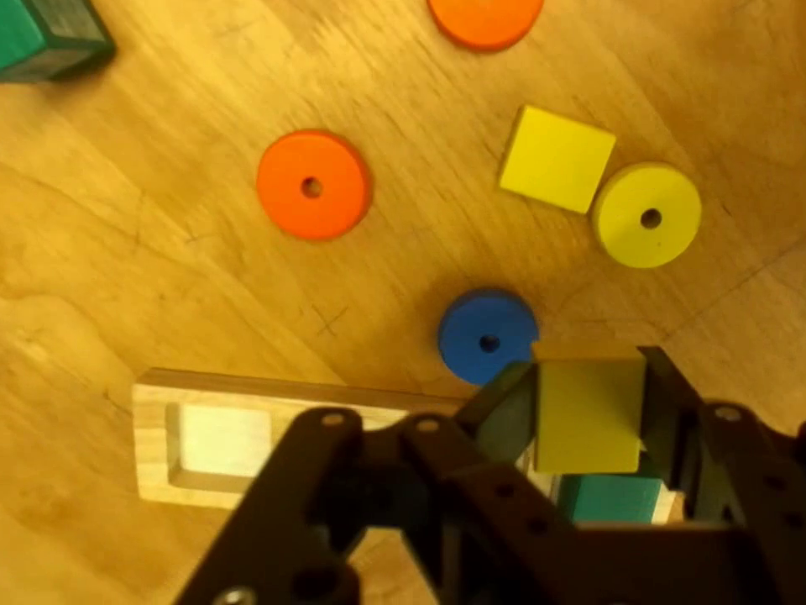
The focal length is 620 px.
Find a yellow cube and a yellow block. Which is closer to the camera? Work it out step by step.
Yellow cube: at (588, 389), depth ~ 16.0 cm
Yellow block: at (562, 149), depth ~ 20.4 cm
Compare the depths: 16.0 < 20.4
Closer to the camera: yellow cube
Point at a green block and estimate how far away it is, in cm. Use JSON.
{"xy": [13, 40], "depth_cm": 16.7}
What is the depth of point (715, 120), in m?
0.211
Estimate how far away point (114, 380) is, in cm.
24.0
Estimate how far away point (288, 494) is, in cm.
10.0
